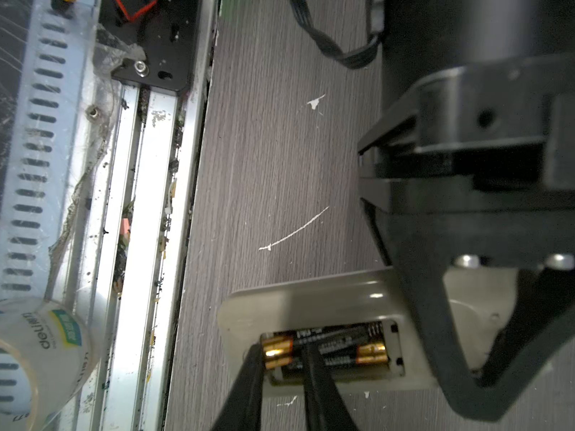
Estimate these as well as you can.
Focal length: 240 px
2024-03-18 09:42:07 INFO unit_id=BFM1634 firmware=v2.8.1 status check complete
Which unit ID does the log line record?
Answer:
BFM1634
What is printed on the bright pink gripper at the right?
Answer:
The gripper is black, not pink.
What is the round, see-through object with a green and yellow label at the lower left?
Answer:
It is a roll of clear tape.
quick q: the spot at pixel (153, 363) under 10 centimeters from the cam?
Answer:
No.
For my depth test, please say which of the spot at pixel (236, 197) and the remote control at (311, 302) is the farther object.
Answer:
The spot at pixel (236, 197).
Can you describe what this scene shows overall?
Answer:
A black robotic gripper is positioned over a grey wood-grain surface, next to a pale handheld device whose battery compartment is open. On the left are metal rails with debris in the grooves, a slotted strip and a roll of clear tape.
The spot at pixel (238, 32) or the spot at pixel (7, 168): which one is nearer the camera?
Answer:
The spot at pixel (7, 168).
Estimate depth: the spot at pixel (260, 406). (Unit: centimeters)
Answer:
8.1 centimeters.
